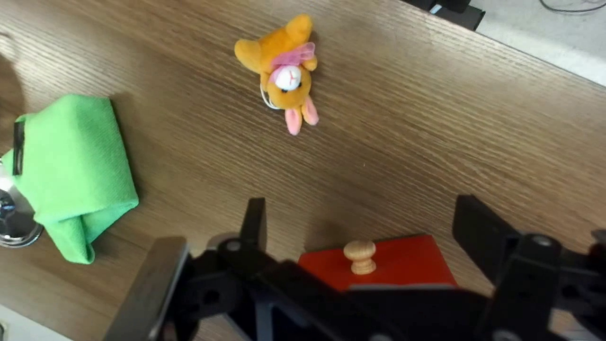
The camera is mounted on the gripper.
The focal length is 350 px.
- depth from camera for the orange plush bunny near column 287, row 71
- I'd estimate 25.5 centimetres.
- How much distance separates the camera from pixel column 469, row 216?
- Its depth is about 14.8 centimetres.
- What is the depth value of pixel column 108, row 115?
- Looks like 31.2 centimetres.
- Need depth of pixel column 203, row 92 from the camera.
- I'd estimate 30.2 centimetres.
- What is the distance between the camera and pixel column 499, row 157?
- Roughly 27.2 centimetres from the viewpoint.
